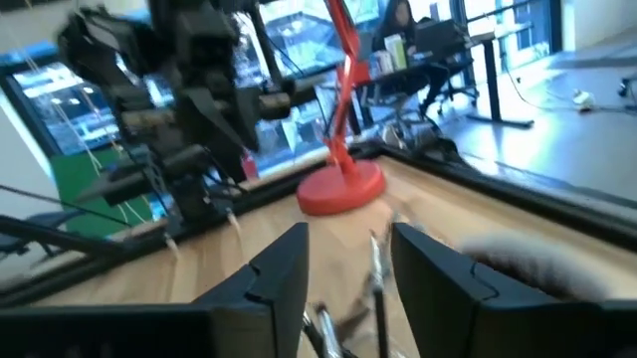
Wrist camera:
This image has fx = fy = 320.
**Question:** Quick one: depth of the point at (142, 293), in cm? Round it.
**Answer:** 43cm

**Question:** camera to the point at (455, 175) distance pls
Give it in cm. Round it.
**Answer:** 46cm

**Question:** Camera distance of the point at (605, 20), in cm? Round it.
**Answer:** 400cm

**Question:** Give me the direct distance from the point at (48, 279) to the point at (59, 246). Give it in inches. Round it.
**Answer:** 3in

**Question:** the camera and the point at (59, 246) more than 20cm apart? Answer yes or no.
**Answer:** Yes

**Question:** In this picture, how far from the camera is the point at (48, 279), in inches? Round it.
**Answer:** 21in

